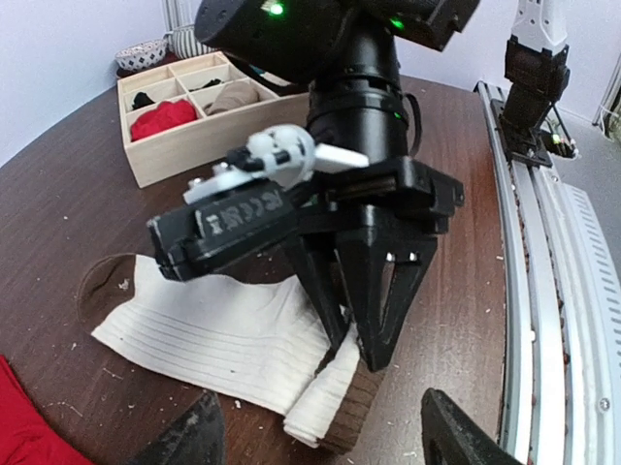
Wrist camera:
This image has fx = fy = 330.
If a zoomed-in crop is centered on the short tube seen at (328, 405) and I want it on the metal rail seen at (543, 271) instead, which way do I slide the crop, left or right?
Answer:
Right.
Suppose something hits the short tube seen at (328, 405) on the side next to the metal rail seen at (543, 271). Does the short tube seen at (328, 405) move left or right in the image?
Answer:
Left.
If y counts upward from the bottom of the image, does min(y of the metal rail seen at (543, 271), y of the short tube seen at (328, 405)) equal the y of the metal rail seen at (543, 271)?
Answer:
No.
